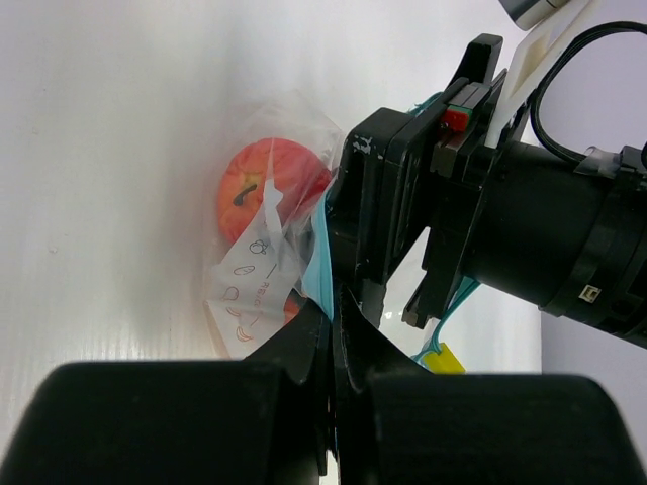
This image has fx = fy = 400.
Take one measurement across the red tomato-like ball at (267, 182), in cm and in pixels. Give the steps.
Actual size ≈ 6.4 cm
Edges: (216, 204), (320, 161)
Apparent size = √((320 − 216)² + (204 − 161)²) = 113 px
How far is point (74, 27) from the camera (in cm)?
17.8
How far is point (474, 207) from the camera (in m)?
0.120
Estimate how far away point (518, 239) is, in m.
0.134
